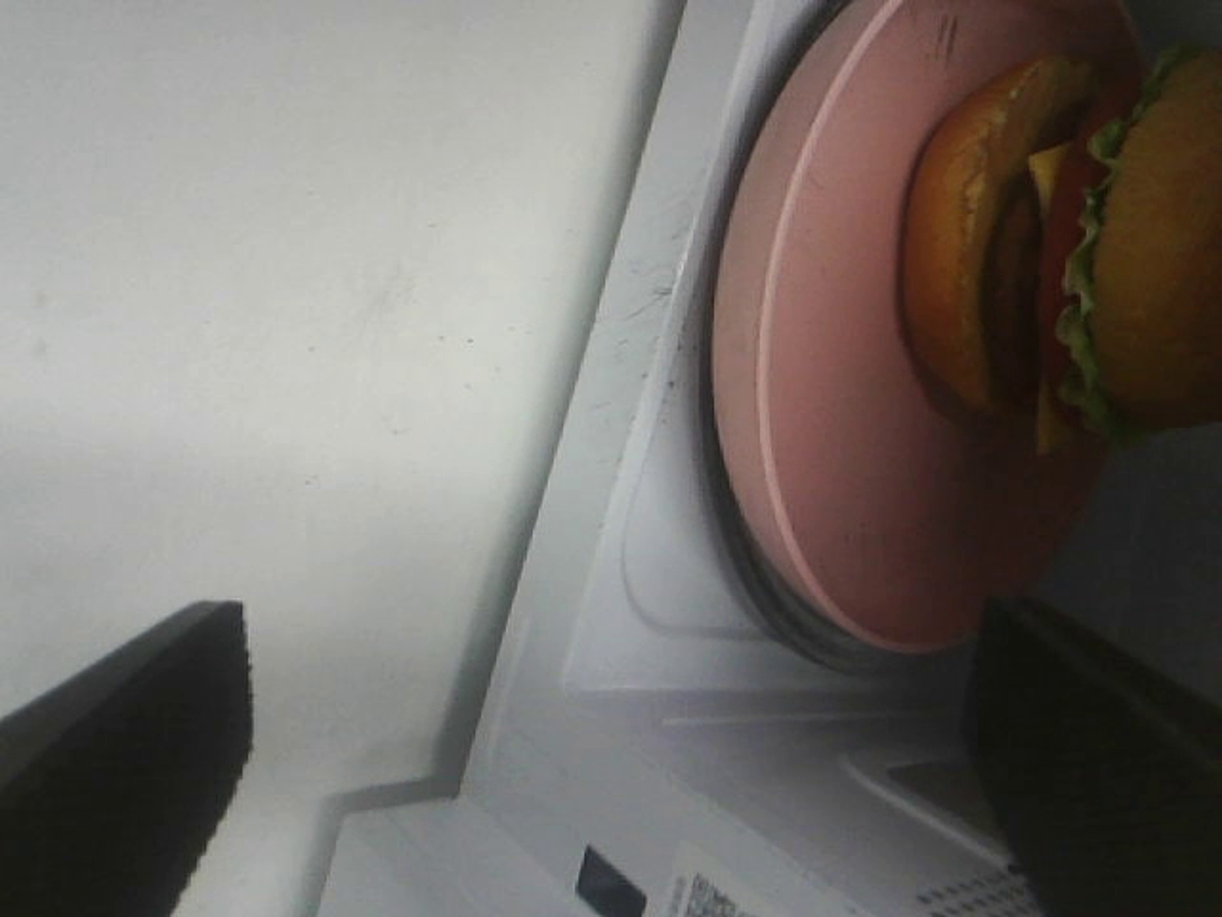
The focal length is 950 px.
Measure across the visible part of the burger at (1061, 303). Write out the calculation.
Actual span ≈ 11.3 cm
Endpoints: (1061, 56), (1061, 444)
Span in the image = 444 - 56 = 388 px
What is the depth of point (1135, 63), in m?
0.296
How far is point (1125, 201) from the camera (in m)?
0.232
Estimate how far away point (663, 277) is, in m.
0.244
